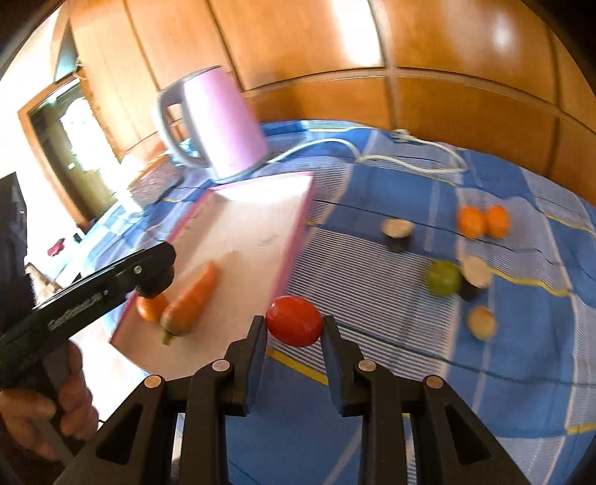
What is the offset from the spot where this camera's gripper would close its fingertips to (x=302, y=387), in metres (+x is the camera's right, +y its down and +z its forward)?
(0.006, 0.059, 0.025)

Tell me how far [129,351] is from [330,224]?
29.1cm

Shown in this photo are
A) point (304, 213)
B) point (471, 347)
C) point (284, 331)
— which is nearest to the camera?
point (284, 331)

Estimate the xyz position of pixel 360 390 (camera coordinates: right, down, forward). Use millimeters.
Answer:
(23, 46, 69)

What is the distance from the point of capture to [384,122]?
1.322ft

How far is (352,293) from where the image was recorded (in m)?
0.20

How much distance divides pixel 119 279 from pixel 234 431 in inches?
5.48

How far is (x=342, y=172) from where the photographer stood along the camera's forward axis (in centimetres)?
32.5

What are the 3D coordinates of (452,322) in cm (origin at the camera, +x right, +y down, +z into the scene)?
(13.7, 5.3, 15.6)

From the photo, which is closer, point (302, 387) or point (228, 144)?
point (302, 387)

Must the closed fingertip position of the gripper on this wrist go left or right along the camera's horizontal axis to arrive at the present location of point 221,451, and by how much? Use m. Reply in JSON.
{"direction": "left", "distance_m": 0.020}

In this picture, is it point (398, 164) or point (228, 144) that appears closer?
point (398, 164)

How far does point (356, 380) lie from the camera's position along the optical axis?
0.07 metres

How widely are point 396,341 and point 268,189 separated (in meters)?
0.28

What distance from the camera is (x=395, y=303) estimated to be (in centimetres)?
18.5

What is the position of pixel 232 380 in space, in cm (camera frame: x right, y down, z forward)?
(-2.2, 4.4, 7.3)

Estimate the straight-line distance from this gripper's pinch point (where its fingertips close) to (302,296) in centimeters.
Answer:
8.1

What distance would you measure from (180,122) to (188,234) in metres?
0.65

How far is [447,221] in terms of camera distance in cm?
23.0

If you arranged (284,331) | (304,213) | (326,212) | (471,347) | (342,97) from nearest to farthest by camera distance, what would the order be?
(284,331), (471,347), (304,213), (326,212), (342,97)

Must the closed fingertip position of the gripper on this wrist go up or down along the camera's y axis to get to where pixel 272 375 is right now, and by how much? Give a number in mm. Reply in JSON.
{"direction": "down", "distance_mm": 55}

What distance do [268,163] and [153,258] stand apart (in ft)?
1.18

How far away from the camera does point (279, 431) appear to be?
13.3cm

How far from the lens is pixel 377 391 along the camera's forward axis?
0.06 metres

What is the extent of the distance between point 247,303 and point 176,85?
39.4 cm

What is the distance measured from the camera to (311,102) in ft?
1.45

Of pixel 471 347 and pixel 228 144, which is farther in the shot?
pixel 228 144
